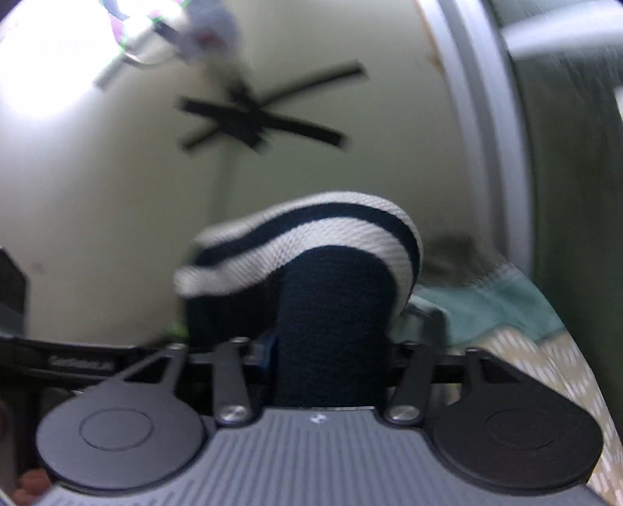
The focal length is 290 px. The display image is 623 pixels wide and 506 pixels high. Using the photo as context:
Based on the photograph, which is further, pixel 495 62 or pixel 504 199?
pixel 504 199

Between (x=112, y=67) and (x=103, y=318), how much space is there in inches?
14.06

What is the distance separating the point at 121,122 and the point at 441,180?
37.3 cm

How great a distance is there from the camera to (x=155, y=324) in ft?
1.120

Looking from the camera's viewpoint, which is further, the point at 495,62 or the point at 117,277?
the point at 117,277

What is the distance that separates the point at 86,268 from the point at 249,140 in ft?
0.991

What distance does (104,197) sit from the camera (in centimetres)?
27.6

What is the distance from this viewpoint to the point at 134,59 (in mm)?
218

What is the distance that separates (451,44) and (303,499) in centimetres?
33.0

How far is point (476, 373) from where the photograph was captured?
6.9 centimetres

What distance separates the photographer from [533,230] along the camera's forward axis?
229mm

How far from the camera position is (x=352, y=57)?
0.777 feet

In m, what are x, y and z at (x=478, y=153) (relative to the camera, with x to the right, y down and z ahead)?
(0.164, -0.111, 0.250)

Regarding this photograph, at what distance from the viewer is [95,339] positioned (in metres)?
0.357

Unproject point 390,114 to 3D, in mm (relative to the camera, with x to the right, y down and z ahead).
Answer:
(71, -148, 259)

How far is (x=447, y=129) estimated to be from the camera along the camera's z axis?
10.27 inches

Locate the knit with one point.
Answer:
[334, 311]
